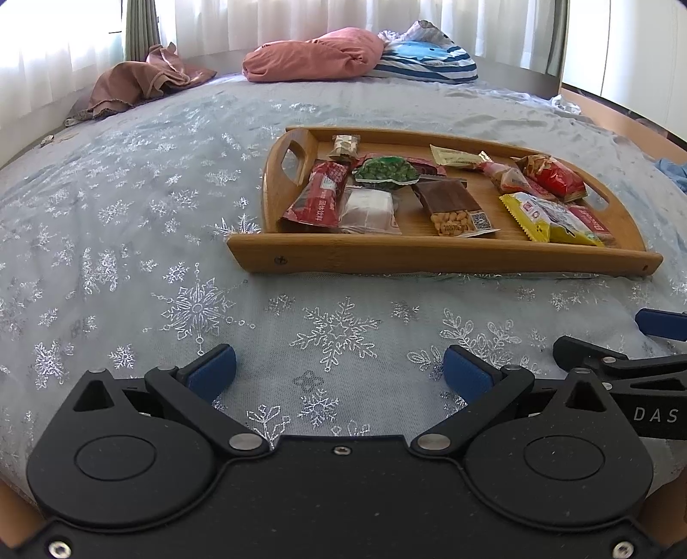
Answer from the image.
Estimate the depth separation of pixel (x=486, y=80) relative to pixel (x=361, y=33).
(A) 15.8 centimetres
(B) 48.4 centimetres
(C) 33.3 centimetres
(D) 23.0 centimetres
(C)
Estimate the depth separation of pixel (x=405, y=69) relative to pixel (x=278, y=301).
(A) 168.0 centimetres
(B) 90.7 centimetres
(B)
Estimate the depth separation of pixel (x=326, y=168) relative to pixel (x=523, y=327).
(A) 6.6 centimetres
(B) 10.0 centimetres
(B)
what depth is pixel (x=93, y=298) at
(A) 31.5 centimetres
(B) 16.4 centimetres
(B)
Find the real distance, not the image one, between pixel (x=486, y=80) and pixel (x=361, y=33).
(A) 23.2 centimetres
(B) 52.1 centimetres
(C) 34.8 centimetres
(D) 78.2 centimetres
(D)
